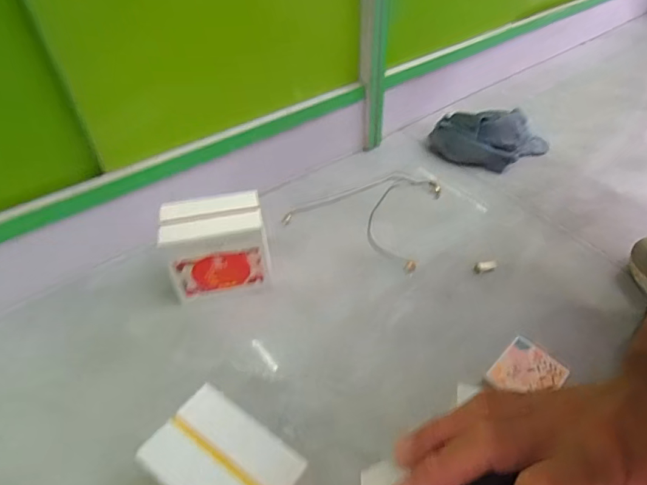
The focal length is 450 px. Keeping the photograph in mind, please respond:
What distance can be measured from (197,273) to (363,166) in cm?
35.4

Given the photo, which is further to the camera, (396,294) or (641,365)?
(396,294)

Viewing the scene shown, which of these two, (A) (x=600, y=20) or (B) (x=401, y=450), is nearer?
(B) (x=401, y=450)

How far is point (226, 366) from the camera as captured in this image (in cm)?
52.9

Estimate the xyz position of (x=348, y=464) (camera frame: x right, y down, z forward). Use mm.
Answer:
(26, 214, 450)

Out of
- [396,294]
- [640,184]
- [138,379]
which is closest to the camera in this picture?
[138,379]

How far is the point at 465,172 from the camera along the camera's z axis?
753 mm

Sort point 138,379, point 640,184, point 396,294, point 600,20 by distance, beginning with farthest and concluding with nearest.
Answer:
point 600,20, point 640,184, point 396,294, point 138,379

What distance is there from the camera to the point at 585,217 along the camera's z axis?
65.9cm

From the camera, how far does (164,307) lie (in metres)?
0.57

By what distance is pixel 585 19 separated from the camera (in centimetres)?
112.8

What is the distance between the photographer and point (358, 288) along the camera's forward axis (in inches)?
23.73

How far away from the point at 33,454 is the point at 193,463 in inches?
8.74

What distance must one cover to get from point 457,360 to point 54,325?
471 millimetres

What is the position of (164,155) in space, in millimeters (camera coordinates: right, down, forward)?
(-196, -110, 584)

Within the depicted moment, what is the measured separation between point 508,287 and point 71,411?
1.700 ft

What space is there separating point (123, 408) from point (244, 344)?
0.13 m

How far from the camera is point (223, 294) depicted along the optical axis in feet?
1.91

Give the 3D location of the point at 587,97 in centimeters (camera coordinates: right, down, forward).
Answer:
(58.6, -32.2, 92.5)

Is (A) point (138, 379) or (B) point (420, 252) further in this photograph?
(B) point (420, 252)

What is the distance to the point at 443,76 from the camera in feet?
2.92

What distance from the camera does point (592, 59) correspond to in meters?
1.05

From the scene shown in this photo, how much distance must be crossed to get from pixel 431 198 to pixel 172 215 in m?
0.39
